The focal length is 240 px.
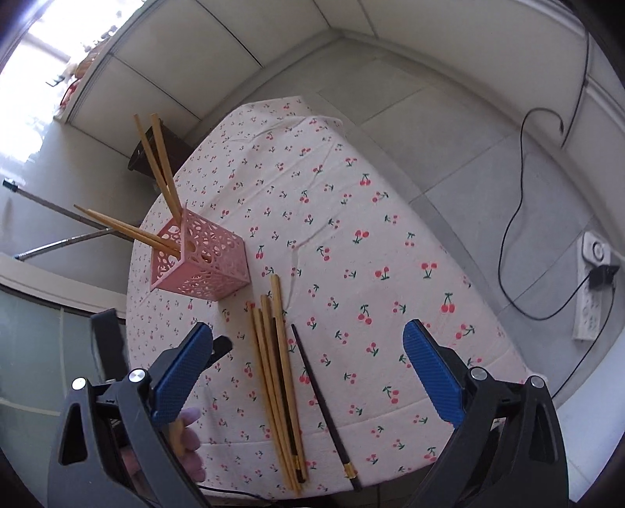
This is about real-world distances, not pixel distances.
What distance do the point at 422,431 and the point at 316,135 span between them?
1.212ft

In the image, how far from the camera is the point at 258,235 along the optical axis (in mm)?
303

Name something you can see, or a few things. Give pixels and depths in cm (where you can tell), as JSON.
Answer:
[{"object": "black cable", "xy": [522, 189]}, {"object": "cherry-print tablecloth", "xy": [351, 242], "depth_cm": 23.8}, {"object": "pale tiled floor", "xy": [488, 164], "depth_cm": 40.7}, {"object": "pink openwork basket", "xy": [201, 259], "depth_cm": 22.6}, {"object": "white power strip", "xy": [591, 296]}]

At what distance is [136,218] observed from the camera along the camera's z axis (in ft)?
2.73

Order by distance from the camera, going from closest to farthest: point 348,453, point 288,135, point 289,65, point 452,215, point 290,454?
1. point 348,453
2. point 290,454
3. point 288,135
4. point 452,215
5. point 289,65

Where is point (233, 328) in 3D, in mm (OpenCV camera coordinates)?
(-94, 87, 282)

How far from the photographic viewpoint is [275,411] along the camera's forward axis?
0.22 meters

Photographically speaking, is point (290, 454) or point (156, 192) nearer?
point (290, 454)

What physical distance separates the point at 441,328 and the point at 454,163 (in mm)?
451

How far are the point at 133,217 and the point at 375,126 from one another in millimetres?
984

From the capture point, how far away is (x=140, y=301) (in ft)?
1.43

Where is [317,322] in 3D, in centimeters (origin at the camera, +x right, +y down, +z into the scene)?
(0.9, 6.3, 23.3)

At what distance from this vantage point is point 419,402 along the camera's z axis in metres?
0.16

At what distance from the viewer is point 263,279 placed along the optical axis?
0.918ft

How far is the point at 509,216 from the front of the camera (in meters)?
0.36

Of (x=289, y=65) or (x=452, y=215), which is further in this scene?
(x=289, y=65)

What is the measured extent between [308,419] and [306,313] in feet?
0.37

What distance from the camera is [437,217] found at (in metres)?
0.45
